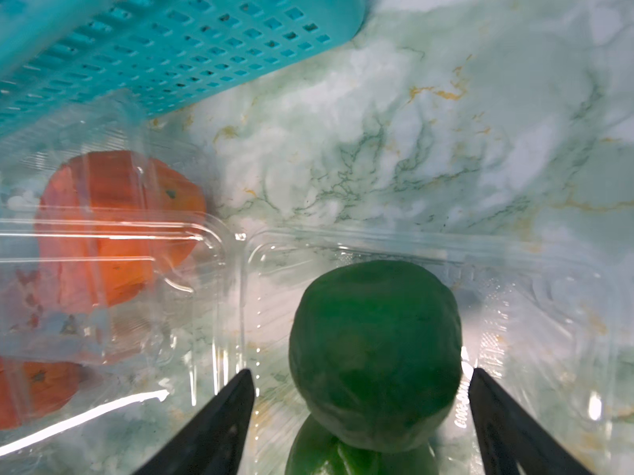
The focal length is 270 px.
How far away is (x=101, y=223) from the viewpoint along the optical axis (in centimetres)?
15.6

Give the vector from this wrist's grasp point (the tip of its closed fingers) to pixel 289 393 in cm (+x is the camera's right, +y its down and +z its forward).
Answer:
(-3.1, 4.8, 8.8)

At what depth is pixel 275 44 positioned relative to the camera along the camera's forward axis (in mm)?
139

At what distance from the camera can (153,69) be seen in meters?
0.149

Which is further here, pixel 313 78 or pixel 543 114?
pixel 313 78

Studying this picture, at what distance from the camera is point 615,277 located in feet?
0.332

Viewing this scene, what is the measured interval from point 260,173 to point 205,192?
5.0cm

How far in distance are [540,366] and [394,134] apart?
0.133m

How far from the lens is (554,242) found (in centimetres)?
11.1

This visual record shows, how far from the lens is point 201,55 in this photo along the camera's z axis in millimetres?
142

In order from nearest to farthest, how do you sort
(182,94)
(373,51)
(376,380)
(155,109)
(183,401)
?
1. (376,380)
2. (373,51)
3. (182,94)
4. (155,109)
5. (183,401)

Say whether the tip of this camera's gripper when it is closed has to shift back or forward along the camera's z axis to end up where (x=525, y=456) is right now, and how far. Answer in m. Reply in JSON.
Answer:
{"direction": "back", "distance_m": 0.037}

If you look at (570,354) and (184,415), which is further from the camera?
(184,415)

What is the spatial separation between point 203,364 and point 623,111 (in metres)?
0.286

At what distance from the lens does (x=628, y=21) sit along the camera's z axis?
9.4 centimetres

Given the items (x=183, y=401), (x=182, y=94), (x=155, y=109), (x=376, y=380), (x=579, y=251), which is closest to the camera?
(x=376, y=380)

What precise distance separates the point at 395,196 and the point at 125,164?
15.1cm

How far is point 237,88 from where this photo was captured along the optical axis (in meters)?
0.187

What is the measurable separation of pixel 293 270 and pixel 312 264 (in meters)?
0.014

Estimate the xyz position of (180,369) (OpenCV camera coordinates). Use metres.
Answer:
(-0.105, 0.097, 0.229)

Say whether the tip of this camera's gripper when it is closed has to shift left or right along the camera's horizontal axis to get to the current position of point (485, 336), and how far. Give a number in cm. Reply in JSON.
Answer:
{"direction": "right", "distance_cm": 7.3}

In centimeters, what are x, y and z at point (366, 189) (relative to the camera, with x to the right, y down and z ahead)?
(3.0, -2.6, 15.1)

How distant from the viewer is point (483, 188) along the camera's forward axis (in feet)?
0.406

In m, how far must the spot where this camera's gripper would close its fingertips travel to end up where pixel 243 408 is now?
0.038

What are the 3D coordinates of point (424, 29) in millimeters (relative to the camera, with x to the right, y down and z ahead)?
(57, -103, 132)

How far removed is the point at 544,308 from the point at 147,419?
30.5 cm

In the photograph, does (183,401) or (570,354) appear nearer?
(570,354)
